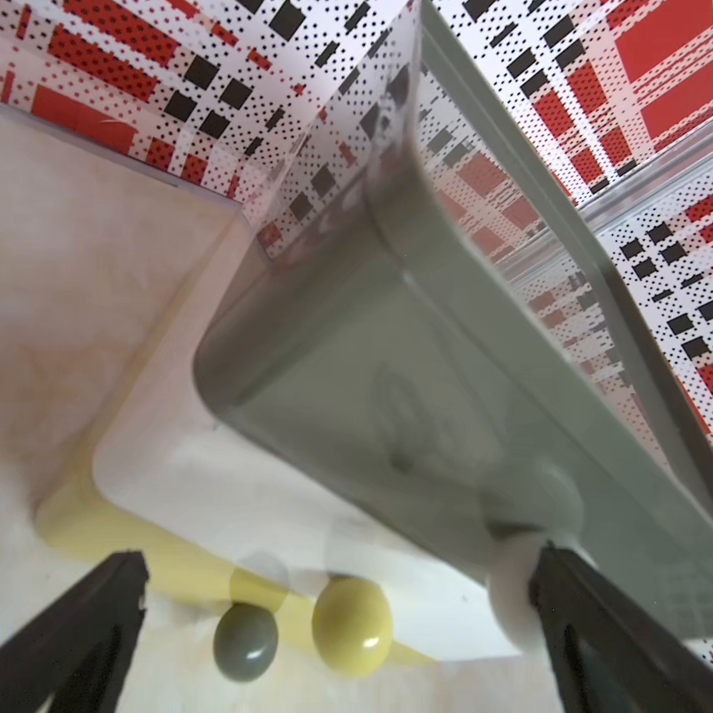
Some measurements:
Please give the horizontal and the vertical move that line up the jaws with the yellow knob.
[A] right: 0.1 in, down: 2.3 in
[B] right: 0.1 in, up: 2.3 in
A
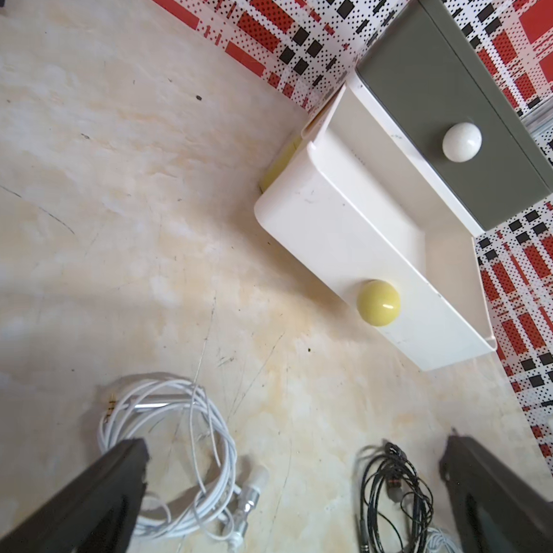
Please give the horizontal and the vertical move that line up the jaws with the white tier @ (328, 226).
[A] right: 0.8 in, down: 0.8 in
[B] right: 0.8 in, up: 0.8 in
[C] left: 0.8 in, up: 0.8 in
[D] left: 0.8 in, down: 0.8 in
B
